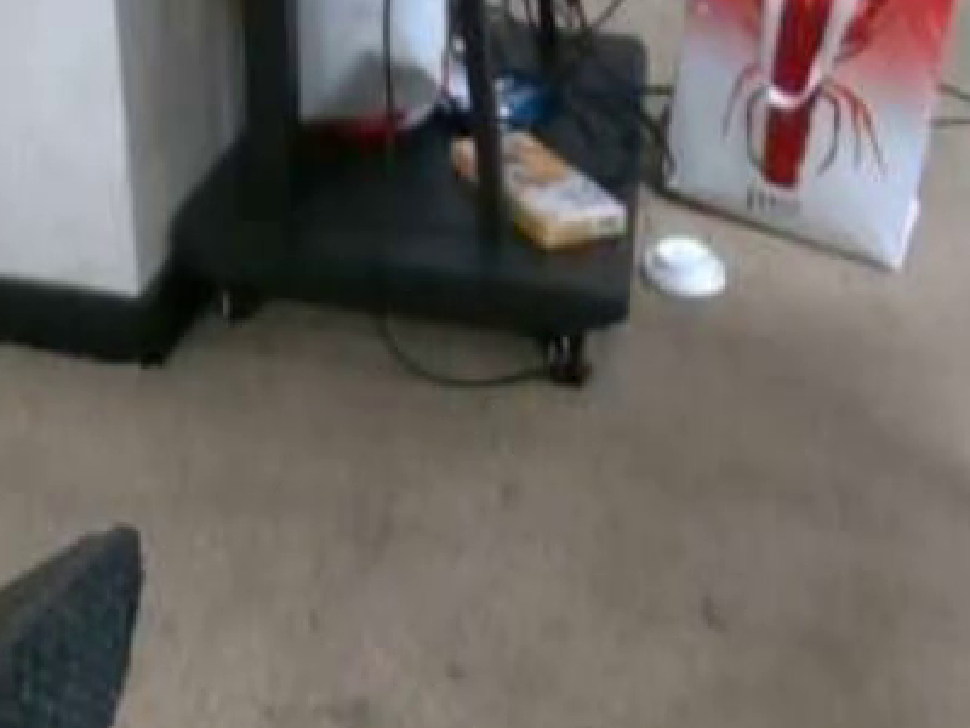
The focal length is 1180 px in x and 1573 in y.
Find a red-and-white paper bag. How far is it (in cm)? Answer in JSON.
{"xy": [818, 52], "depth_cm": 127.2}
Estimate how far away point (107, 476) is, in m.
0.920
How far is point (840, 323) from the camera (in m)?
1.221
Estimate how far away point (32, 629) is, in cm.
8.9
